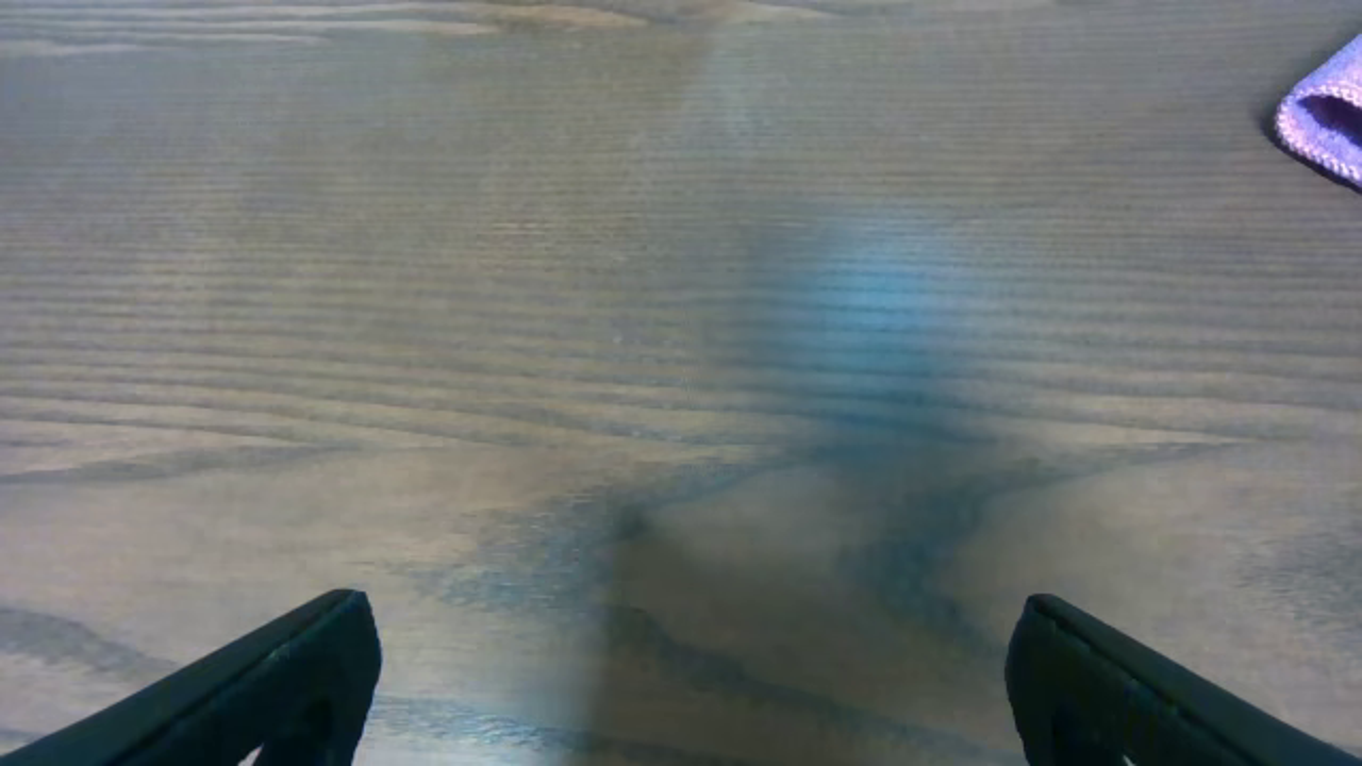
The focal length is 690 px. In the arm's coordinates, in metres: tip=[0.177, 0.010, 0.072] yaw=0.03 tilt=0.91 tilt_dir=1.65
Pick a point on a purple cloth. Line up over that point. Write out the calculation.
Purple cloth: pixel (1322, 107)
Where the gripper would land: (704, 668)
Error right in the image ≈ 0.205 m
Error up in the image ≈ 0.169 m
Image right, in the arm's axes = (cos(yaw), sin(yaw)) = (cos(0.03), sin(0.03)) = (1.000, 0.030)
Image up, in the arm's axes = (-sin(yaw), cos(yaw)) = (-0.030, 1.000)
Move = error right * image right + error up * image up = 0.205 * (1.000, 0.030) + 0.169 * (-0.030, 1.000) = (0.200, 0.175) m
Target = tip + move = (0.177, 0.010) + (0.200, 0.175) = (0.377, 0.185) m
Distance to move = sqrt(0.200^2 + 0.175^2) = 0.266 m
Lined up before moving (within 0.02 m)? 0.266 >= 0.02, so no
